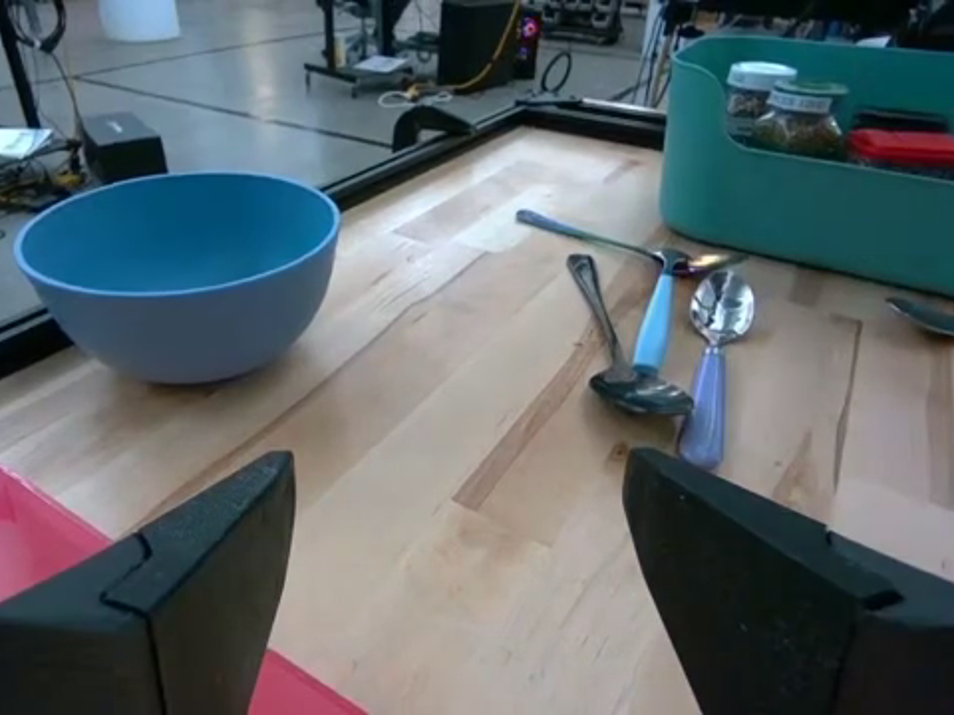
> Sideways move to line up with the blue bowl at <175, 265>, please. (Unit: mm)
left 144mm
> Compute the distance between the fingertips and the small jar at <799, 130>. (Unit: mm)
435mm
> Depth reading at the blue bowl at <175, 265>, in mm?
372mm
